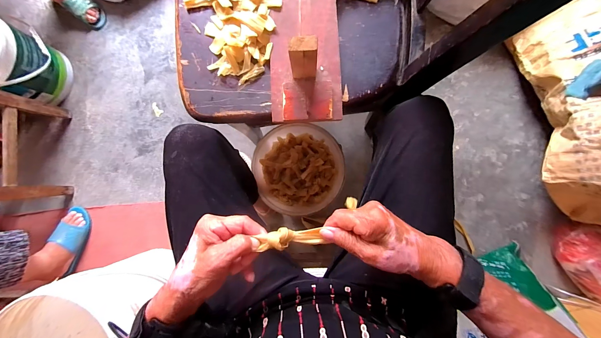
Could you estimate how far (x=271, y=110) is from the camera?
435 millimetres

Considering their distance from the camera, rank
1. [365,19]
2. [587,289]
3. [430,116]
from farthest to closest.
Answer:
[587,289] → [365,19] → [430,116]

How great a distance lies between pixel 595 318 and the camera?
0.74m

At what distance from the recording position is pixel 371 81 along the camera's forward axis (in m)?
0.43

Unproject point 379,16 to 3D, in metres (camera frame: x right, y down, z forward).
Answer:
(0.137, -0.267, 0.441)

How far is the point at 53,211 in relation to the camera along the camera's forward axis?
2.888ft

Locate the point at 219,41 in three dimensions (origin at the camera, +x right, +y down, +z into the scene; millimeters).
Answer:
(-144, -226, 446)

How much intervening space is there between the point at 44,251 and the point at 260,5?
97.3 cm

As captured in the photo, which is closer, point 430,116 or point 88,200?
point 430,116

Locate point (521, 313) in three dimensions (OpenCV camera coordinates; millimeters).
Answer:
(214, 140, 245)

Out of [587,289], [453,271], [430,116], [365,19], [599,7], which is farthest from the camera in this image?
[587,289]

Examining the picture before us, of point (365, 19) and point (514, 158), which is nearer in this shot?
point (365, 19)

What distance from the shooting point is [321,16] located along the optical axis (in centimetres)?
42.9

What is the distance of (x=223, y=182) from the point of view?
412 mm

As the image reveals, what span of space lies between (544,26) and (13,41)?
1.50 metres

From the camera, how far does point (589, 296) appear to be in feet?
2.50

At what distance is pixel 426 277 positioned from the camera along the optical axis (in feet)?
0.86

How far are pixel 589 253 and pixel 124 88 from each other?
5.148 ft

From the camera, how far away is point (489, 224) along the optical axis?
823mm

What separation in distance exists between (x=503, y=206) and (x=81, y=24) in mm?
1591

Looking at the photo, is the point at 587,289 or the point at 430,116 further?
the point at 587,289

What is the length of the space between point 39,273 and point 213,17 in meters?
0.93

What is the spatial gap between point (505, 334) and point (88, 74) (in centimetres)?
125.7
